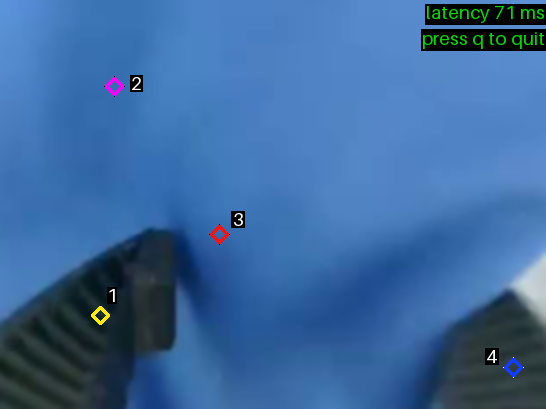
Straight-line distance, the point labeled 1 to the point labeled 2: 4 cm.
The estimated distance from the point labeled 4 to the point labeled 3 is 5 cm.
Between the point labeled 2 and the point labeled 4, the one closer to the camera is the point labeled 4.
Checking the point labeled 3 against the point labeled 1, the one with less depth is the point labeled 1.
